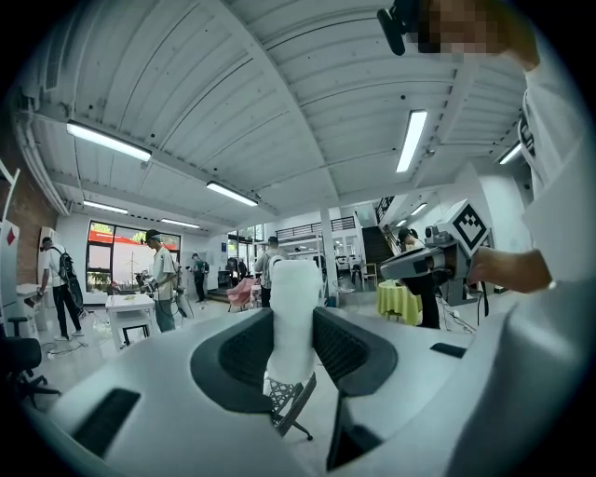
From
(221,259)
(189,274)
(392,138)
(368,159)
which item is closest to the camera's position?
(392,138)

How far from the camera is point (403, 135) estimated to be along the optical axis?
5.050 ft

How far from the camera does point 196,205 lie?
3241 mm

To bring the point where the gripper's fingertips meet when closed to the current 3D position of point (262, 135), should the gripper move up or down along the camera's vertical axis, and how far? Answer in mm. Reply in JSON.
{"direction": "up", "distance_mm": 1439}

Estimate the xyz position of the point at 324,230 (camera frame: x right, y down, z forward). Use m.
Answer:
(0.799, -0.200, 3.695)

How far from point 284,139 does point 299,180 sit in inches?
44.24

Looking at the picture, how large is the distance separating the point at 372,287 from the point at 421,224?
320.0 cm

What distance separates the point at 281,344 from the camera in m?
0.091

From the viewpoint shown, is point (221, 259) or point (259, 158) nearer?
point (259, 158)

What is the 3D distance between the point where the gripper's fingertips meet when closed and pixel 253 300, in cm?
253.6

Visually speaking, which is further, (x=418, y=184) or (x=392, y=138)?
(x=418, y=184)

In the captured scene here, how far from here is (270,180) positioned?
2.706 m

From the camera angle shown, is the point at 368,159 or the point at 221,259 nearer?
the point at 368,159

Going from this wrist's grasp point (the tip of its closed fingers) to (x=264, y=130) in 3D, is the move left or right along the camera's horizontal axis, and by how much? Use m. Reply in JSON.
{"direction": "left", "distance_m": 0.395}

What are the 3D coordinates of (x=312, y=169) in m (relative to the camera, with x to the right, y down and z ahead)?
(0.330, -1.284, 2.438)

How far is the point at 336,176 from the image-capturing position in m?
2.767

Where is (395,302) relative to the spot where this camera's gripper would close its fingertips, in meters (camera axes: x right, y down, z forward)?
(1.307, 0.789, 1.397)

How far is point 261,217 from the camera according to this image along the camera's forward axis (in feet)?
14.795

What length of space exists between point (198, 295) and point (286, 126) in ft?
17.788

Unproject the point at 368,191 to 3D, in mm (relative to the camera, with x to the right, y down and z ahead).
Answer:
(1927, -1222, 3324)

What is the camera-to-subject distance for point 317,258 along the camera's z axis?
320.4 cm

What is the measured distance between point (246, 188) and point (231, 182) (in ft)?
1.254

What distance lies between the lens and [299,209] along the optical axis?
4038mm

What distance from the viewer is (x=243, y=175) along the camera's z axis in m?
2.445

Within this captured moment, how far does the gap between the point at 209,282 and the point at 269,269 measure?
4.298m

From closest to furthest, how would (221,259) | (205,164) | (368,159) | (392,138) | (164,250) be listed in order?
(164,250)
(392,138)
(205,164)
(368,159)
(221,259)

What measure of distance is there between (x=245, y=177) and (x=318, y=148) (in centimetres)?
149.9
